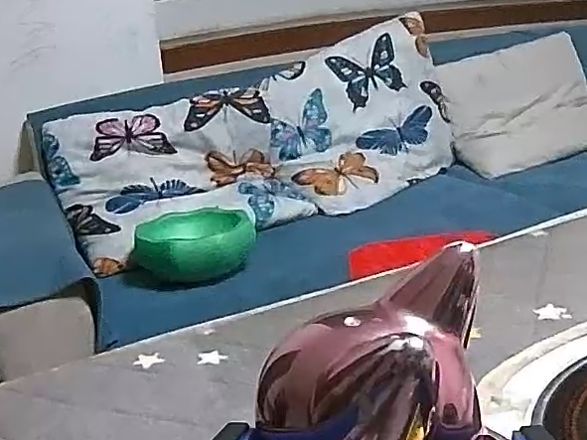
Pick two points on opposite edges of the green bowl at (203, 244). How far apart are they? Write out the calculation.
Physical size ≈ 24.3 cm
Edges: (134, 245), (251, 245)
Size in pixels = 251 − 134 = 117 px
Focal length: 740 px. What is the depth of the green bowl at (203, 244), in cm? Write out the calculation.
Depth = focal length × physical size / size in pixels = 740 × 24.3 / 117 = 153.7 cm
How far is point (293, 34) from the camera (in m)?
2.37
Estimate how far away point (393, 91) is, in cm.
204.2
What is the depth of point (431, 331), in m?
0.14
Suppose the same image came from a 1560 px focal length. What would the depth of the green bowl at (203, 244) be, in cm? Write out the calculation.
Depth = focal length × physical size / size in pixels = 1560 × 24.3 / 117 = 324.0 cm
